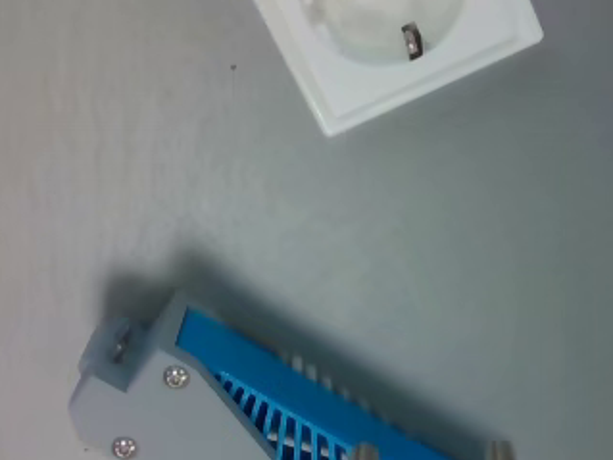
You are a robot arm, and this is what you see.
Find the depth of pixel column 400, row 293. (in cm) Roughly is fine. 37 centimetres
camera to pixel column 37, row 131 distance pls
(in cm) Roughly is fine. 36 centimetres
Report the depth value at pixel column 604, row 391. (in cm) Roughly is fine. 38 centimetres
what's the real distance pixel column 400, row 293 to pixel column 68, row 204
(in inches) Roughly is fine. 4 inches
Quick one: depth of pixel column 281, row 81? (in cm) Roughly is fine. 35 centimetres
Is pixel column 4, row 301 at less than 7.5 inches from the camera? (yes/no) no
